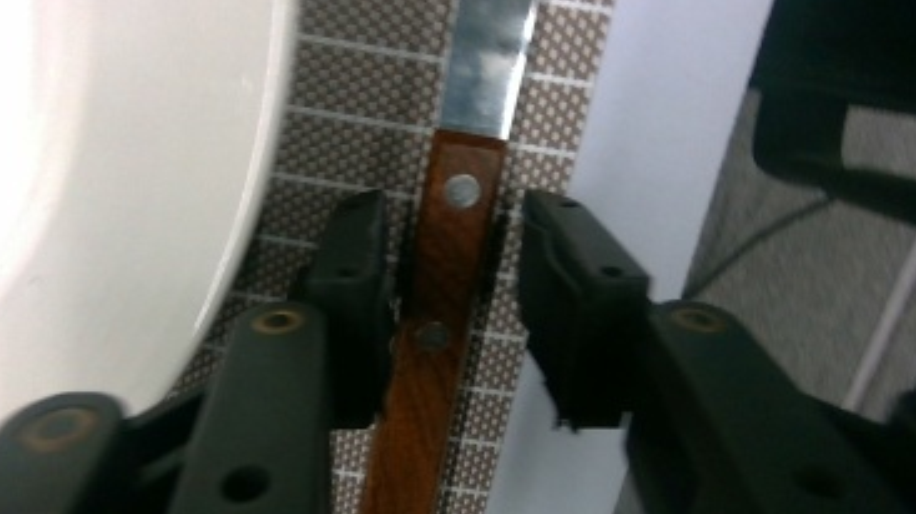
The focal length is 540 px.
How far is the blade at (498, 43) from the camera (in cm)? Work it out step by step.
Real size ≈ 1.4 cm
Edge pixels: (452, 35), (526, 49)
Size in pixels = √((526 − 452)² + (49 − 35)²) = 75 px
Depth = focal length × real size / size in pixels = 540 × 1.4 / 75 = 10.1 cm
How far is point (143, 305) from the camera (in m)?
0.088
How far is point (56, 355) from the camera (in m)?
0.093
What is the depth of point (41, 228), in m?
0.095
